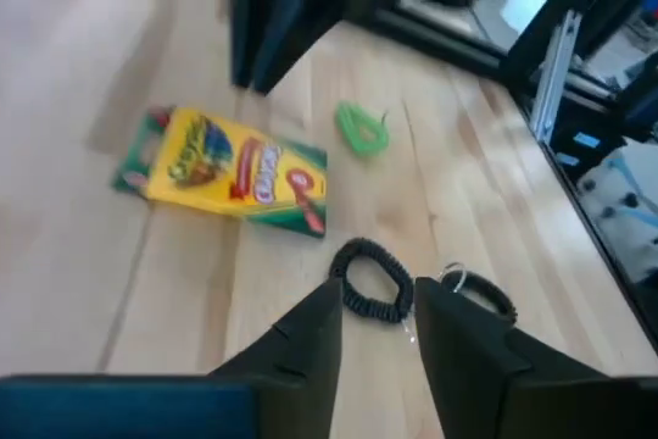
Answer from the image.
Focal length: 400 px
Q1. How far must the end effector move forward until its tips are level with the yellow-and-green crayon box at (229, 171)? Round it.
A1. 5 inches

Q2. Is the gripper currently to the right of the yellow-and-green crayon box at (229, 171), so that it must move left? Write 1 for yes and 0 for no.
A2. 1

